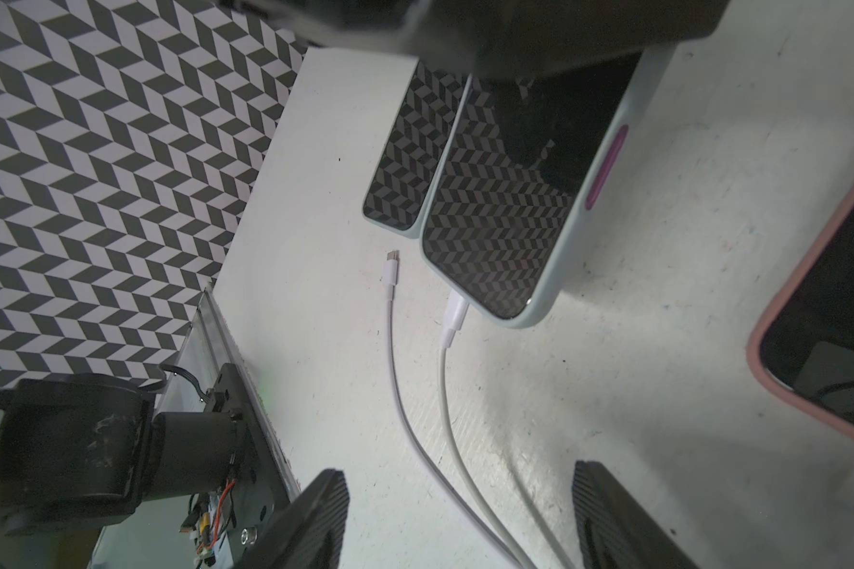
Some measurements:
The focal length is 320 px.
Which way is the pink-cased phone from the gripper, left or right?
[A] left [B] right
B

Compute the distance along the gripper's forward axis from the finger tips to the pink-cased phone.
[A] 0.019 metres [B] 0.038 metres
A

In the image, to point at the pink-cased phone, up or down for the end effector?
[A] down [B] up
B

